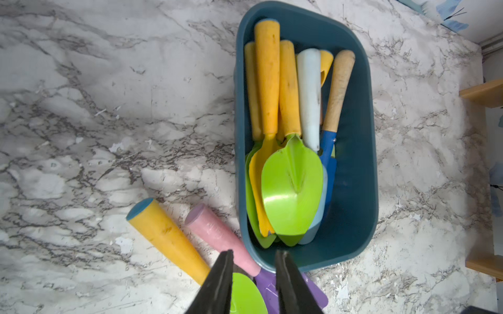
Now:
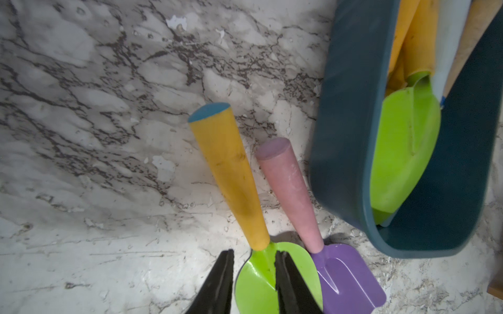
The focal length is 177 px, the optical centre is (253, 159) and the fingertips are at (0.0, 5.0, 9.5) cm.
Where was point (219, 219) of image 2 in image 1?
[173, 268]
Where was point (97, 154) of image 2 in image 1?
[77, 249]
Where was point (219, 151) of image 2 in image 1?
[149, 232]
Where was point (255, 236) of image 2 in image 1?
[197, 277]
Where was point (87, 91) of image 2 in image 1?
[64, 211]
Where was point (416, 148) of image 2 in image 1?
[299, 188]
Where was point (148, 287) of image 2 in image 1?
out of view
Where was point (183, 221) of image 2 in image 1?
[145, 276]
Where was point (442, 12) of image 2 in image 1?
[300, 86]
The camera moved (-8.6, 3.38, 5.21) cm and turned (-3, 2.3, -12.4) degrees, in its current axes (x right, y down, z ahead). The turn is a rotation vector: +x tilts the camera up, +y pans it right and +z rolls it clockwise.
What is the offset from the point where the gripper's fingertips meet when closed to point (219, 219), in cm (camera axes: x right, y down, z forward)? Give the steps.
Same point in image 1: (173, 268)
Lens distortion: small
Corrected for the turn = (173, 268) rotated by (3, -2.3, 12.4) degrees = (146, 238)
Shift in x = 146 - 219 = -73 px
Pixels from centre = 146 - 253 = -107 px
Depth = (focal length × move right - pixels from centre × move ahead) / shift = (177 × (-8.6) - (-107) × 5.21) / (-73) = (-1522.2 - (-557.47)) / (-73) = -964.73 / (-73) = 13.2 cm
Right of the camera ≈ -2.6 cm
Down from the camera ≈ 4.2 cm
Offset = (right, down, depth) - fingertips = (-2.6, 4.2, 13.2) - (0.0, 5.0, 9.5) = (-2.6, -0.8, 3.7) cm
Would the fingertips close on that exact spot? no
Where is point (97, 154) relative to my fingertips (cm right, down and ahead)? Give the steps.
Same point in image 1: (77, 249)
Lens distortion: small
Corrected for the turn = (77, 249) rotated by (3, -2.3, 12.4) degrees = (51, 200)
Shift in x = 51 - 97 = -46 px
Pixels from centre = 51 - 253 = -202 px
Depth = (focal length × move right - pixels from centre × move ahead) / shift = (177 × (-8.6) - (-202) × 5.21) / (-46) = (-1522.2 - (-1052.42)) / (-46) = -469.78 / (-46) = 10.2 cm
Right of the camera = (x - centre x) × depth / focal length = (97 - 253) × 10.2 / 177 = -9.0 cm
Down from the camera = (y - centre y) × depth / focal length = (154 - 159) × 10.2 / 177 = -0.3 cm
Offset = (right, down, depth) - fingertips = (-9.0, -0.3, 10.2) - (0.0, 5.0, 9.5) = (-9.0, -5.3, 0.7) cm
Would the fingertips close on that exact spot? no
